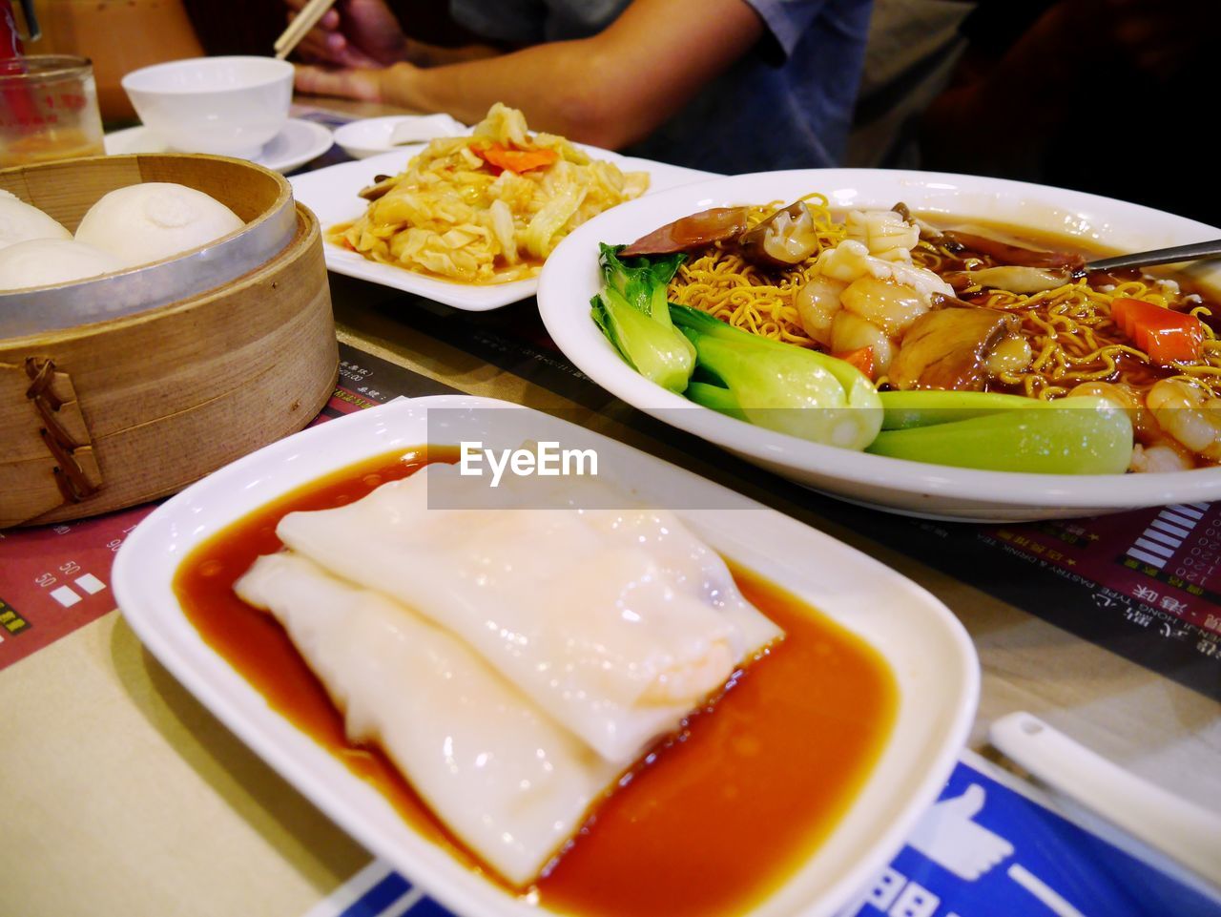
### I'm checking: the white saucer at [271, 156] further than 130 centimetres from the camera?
Nope.

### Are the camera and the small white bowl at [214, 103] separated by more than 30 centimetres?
Yep.

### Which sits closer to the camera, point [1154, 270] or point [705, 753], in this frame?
point [705, 753]

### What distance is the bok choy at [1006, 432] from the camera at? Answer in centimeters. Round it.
32

